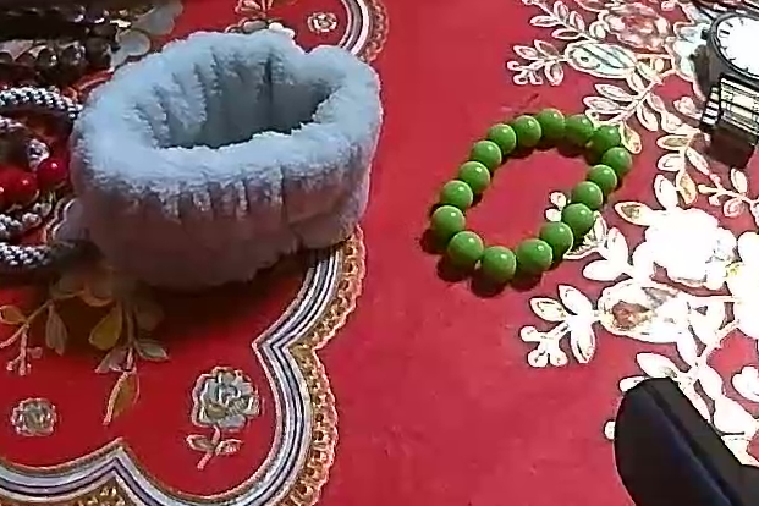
Would pulling the watch at (744, 49) toward the fluffy white scrunchie at (221, 154) mean dragging it to the right in the image?
(A) no (B) yes
=> A
Sweeping your gaze from the left side of the picture, which of the fluffy white scrunchie at (221, 154) or the watch at (744, 49) would you notice earlier?
(A) the fluffy white scrunchie (B) the watch
=> A
If a horizontal line swept down the image from its top edge, which would it touch first, the watch at (744, 49) or the fluffy white scrunchie at (221, 154)?
(A) the fluffy white scrunchie (B) the watch
=> B
